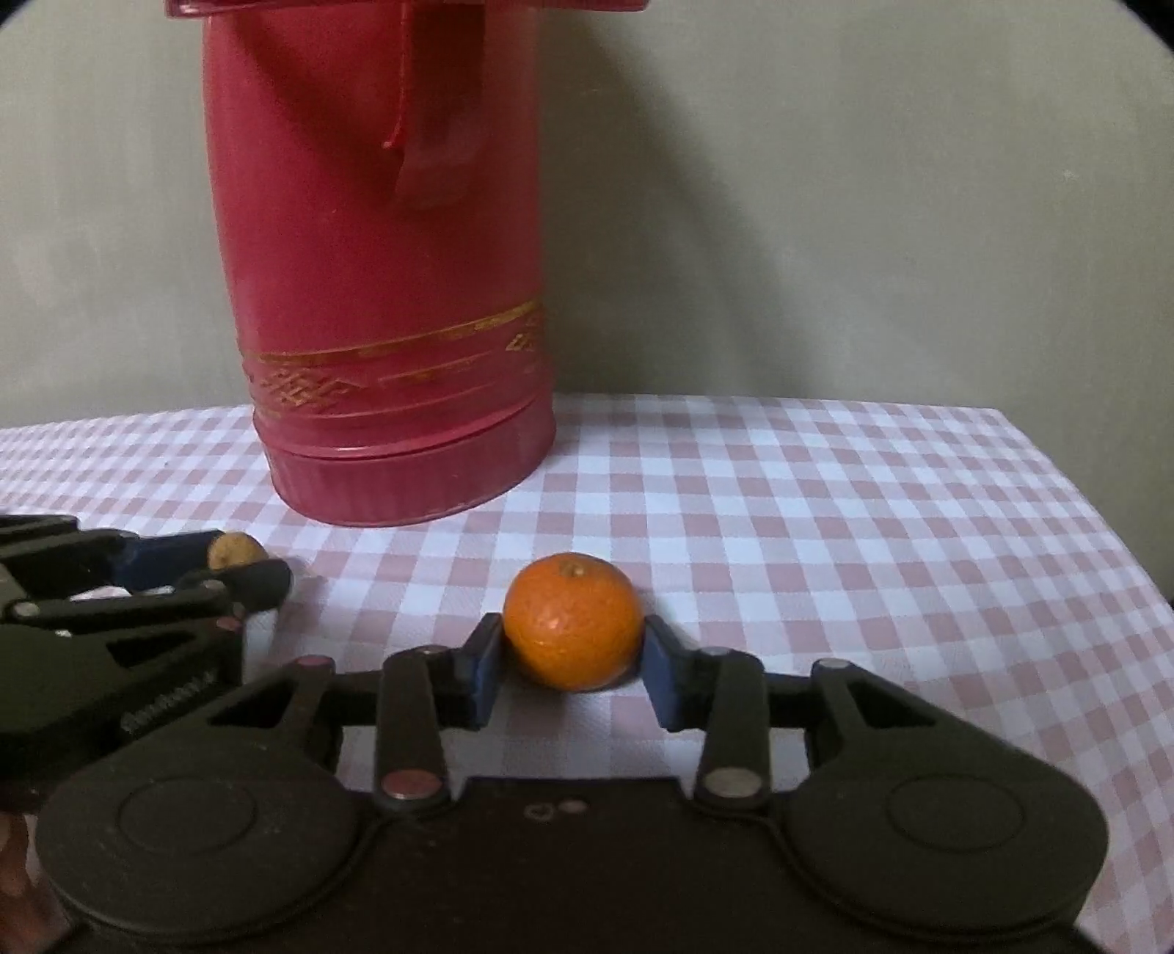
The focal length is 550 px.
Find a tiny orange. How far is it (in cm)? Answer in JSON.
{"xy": [572, 614], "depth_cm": 12.8}
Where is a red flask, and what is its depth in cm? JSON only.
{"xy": [373, 137], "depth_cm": 13.7}
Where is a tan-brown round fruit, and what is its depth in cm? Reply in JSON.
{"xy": [234, 548], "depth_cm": 16.9}
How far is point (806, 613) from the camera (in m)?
0.178
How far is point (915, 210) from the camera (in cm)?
25.5
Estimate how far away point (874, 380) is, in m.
0.322
